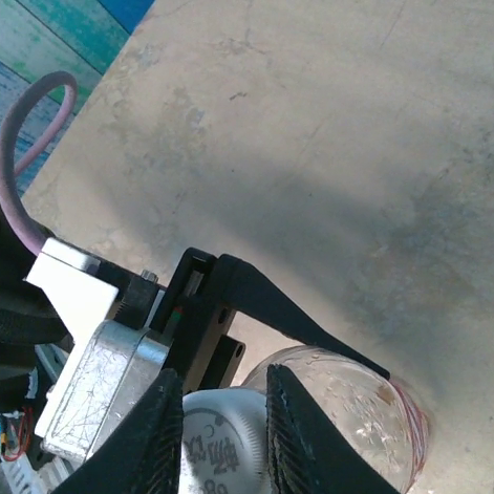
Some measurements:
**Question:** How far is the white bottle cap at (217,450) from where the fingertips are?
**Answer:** I'd put it at 0.6 in.

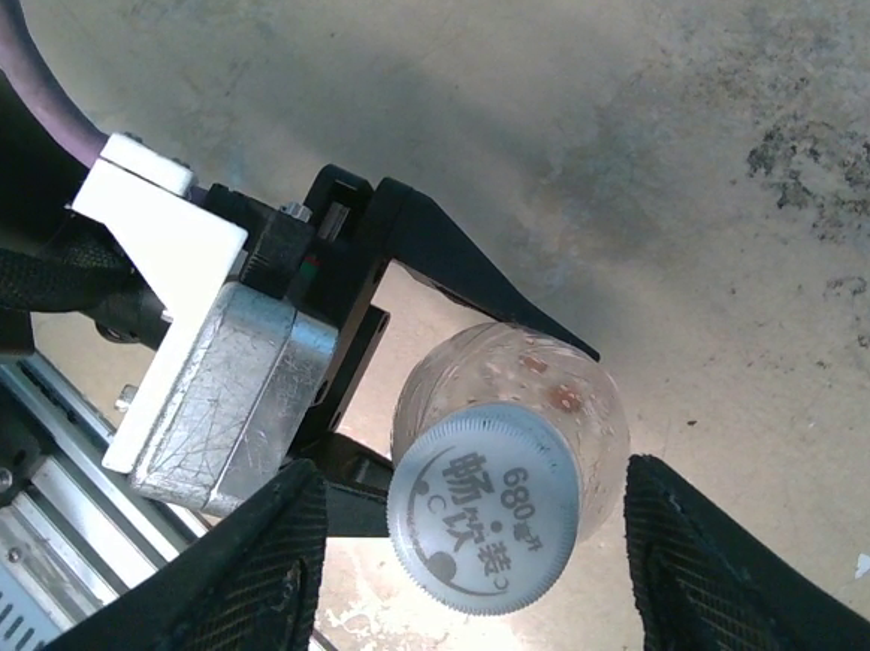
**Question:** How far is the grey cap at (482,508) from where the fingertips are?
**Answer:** I'd put it at 0.3 in.

